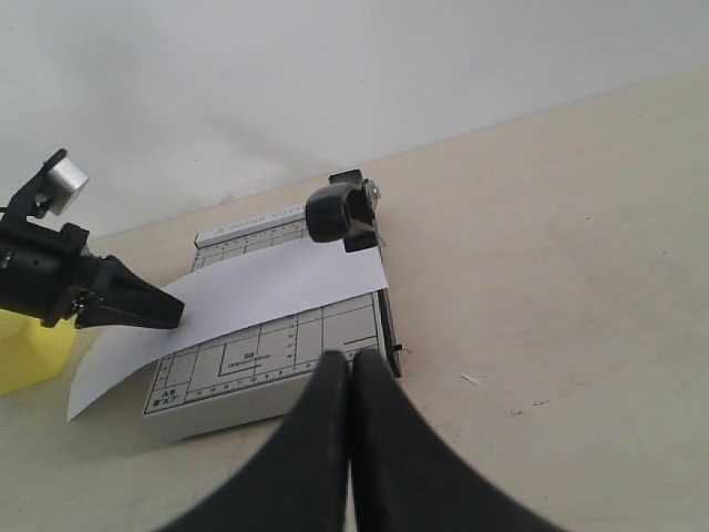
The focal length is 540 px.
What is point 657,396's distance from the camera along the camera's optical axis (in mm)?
321

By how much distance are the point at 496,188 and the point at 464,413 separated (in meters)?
0.26

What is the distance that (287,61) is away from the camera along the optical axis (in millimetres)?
599

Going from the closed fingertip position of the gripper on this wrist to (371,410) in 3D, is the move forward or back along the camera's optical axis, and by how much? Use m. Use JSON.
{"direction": "back", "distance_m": 0.030}

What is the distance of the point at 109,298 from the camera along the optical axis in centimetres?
38.3

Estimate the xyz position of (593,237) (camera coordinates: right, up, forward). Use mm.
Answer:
(194, 4, 443)

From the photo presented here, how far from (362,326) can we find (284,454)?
0.31 meters

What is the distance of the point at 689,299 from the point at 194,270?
404mm

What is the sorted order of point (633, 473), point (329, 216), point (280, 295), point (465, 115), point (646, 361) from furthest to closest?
point (465, 115) > point (280, 295) > point (646, 361) > point (633, 473) > point (329, 216)

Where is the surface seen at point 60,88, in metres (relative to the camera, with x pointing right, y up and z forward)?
(-0.327, 0.173, 0.616)

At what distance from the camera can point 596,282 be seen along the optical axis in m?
0.41

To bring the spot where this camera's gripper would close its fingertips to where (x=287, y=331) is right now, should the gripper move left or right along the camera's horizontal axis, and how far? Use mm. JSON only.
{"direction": "left", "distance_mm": 48}

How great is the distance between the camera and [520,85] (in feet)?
2.03

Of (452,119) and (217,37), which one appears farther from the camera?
(452,119)

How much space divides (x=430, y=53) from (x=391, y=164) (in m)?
0.13

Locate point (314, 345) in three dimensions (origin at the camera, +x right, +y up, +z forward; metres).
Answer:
(-0.027, -0.072, 0.386)

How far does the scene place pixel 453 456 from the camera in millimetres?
77

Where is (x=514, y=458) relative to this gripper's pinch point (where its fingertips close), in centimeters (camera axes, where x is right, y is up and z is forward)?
(9.4, -9.2, 19.7)

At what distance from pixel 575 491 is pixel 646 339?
116mm

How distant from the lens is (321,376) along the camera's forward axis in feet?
0.33

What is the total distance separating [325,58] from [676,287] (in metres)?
0.41

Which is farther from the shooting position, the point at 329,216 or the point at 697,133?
the point at 697,133

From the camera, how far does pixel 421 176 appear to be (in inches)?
23.82

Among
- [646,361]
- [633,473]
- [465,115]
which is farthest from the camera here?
[465,115]

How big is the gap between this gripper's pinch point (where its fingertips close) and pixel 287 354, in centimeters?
27.5

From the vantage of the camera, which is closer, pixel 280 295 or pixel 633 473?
pixel 633 473

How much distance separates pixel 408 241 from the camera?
516 mm
